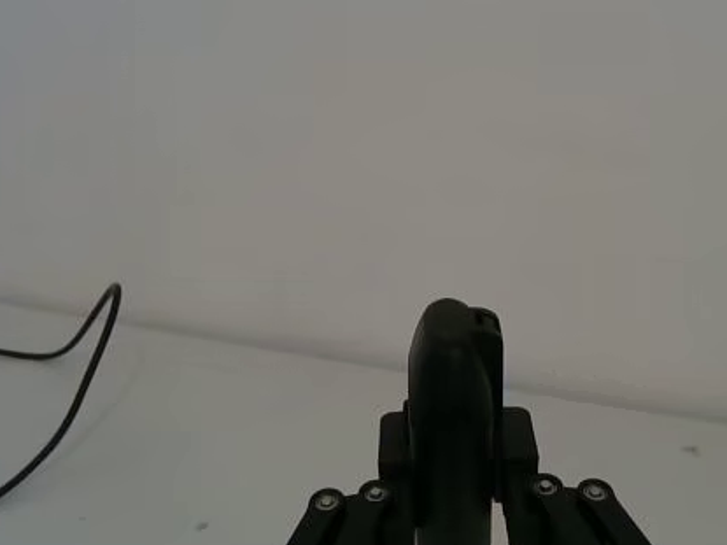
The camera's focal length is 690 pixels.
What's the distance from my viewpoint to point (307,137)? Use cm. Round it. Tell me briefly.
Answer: 42 centimetres or so.
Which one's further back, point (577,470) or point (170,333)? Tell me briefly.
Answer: Point (170,333) is more distant.
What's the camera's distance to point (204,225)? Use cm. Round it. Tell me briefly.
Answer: I'd estimate 46 centimetres.
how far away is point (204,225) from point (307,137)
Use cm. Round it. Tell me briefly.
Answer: Approximately 10 centimetres.
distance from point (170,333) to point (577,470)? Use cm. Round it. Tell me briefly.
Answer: roughly 26 centimetres
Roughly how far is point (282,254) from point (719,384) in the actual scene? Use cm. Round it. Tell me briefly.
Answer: Estimated: 28 centimetres.
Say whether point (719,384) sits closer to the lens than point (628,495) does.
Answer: Nope
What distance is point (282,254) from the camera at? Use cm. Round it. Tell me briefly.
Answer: Depth: 45 centimetres.
